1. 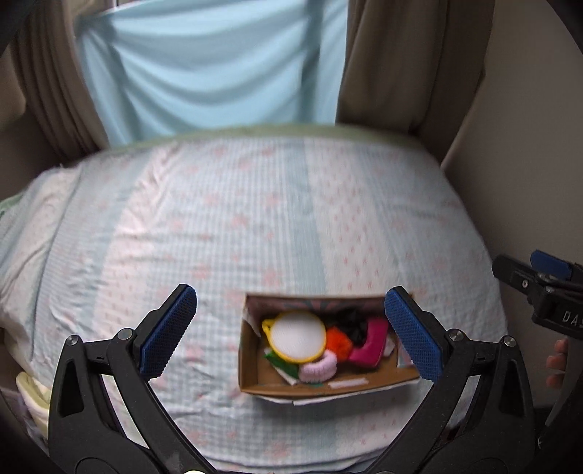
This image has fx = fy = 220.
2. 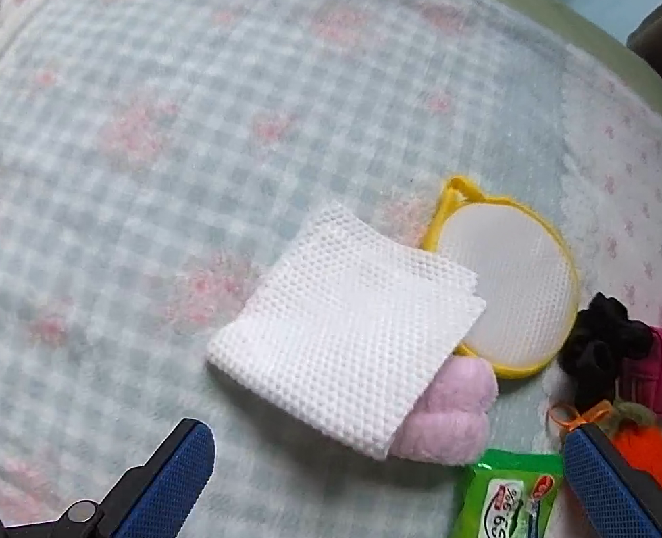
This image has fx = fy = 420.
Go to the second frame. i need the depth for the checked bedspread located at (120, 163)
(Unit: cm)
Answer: 20.3 centimetres
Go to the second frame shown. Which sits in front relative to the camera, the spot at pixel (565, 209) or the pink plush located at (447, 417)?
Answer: the pink plush located at (447, 417)
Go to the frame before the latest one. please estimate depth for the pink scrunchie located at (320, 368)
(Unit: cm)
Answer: 31.3 centimetres
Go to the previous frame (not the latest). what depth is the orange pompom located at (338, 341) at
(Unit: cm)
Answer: 35.5 centimetres
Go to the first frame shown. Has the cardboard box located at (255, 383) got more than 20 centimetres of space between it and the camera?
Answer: yes
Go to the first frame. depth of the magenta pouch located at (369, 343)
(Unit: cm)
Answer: 35.1 centimetres
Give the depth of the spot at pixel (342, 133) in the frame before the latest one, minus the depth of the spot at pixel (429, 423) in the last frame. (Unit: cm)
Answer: 60.8 centimetres
